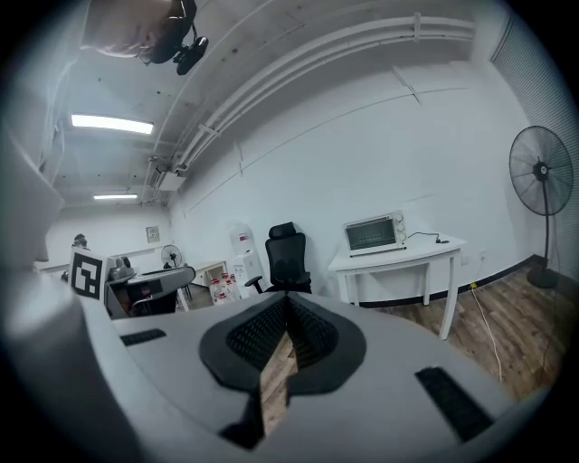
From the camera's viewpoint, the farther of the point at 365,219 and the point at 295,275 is the point at 295,275.
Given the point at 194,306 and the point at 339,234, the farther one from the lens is the point at 194,306.
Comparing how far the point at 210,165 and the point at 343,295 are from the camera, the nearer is the point at 343,295.
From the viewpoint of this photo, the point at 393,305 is 1.1 m away.
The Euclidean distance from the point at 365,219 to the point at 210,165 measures 2.9 m.
